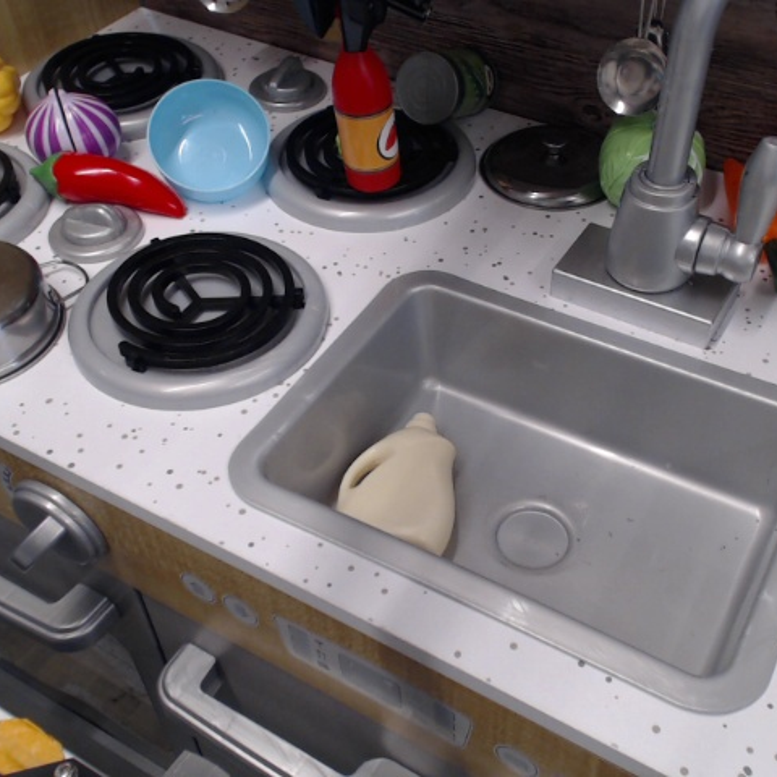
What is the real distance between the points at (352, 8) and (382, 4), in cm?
1.5
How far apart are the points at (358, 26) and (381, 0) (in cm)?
2.0
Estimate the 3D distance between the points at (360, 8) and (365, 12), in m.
0.003
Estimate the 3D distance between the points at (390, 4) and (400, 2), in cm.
0.7
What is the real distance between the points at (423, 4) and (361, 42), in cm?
4.8
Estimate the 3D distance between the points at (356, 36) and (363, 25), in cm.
1.5
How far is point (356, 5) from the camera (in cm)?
47.4
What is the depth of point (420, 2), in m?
0.468
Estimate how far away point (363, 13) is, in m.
0.477
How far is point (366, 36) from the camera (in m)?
0.499
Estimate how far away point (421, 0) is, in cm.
46.7
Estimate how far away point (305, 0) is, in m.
0.493
